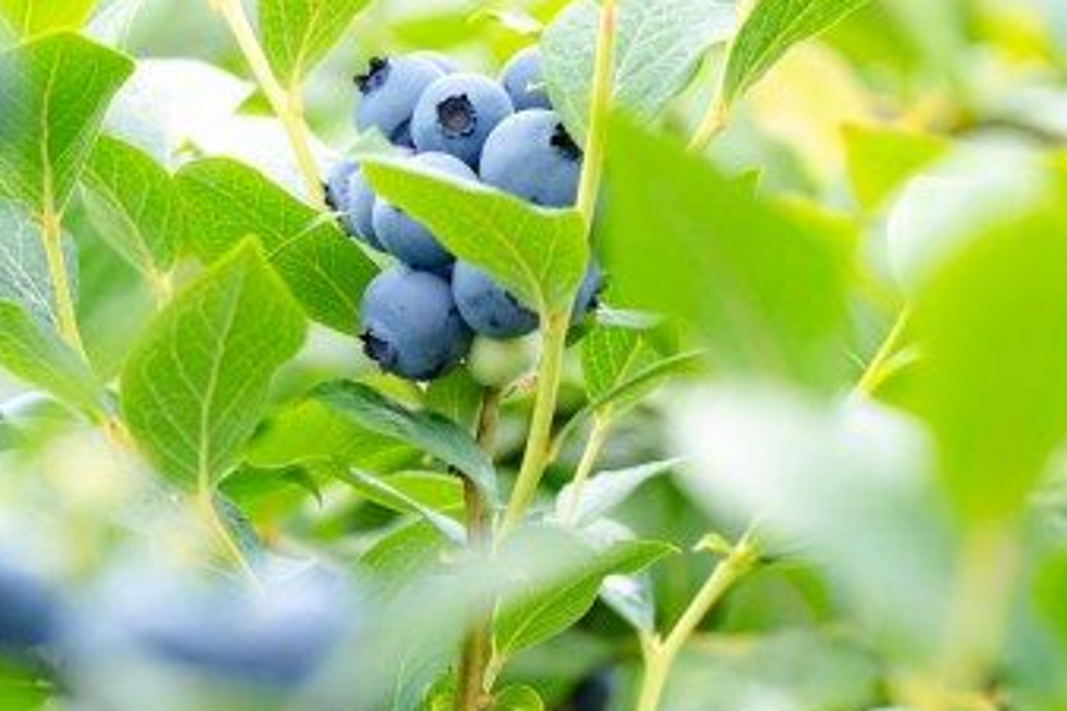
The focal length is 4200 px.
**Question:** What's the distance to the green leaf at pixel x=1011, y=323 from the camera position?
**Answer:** The depth is 46.3cm.

